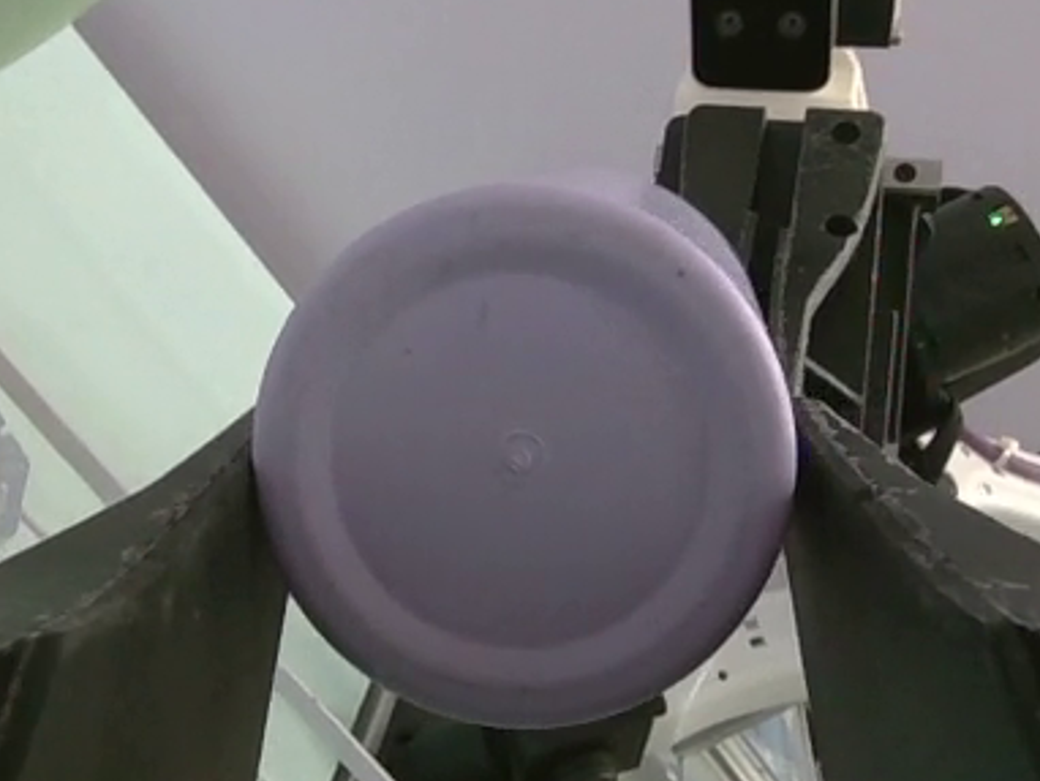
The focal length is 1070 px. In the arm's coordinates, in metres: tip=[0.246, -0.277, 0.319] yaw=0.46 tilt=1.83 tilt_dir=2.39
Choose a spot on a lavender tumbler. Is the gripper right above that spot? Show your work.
Lavender tumbler: pixel (524, 417)
Going straight down, the gripper lands: below the image
Gap right in the image ≈ -0.016 m
Gap up in the image ≈ -0.029 m (measured in the arm's xy plane; from this camera angle, the point appears above the landing spot)
Image right, in the arm's axes = (cos(yaw), sin(yaw)) = (cos(0.46), sin(0.46)) = (0.896, 0.444)
Image up, in the arm's axes = (-sin(yaw), cos(yaw)) = (-0.444, 0.896)
Move = gap right × image right + gap up × image up = -0.016 × (0.896, 0.444) + (-0.029) × (-0.444, 0.896) = (-0.001, -0.033) m
Goal = tip + move = (0.246, -0.277) + (-0.001, -0.033) = (0.245, -0.310) m
Length of the move = √((-0.001)² + (-0.033)²) = 0.033 m
Lined up (within 0.02 m)? 0.033 ≥ 0.02, so no
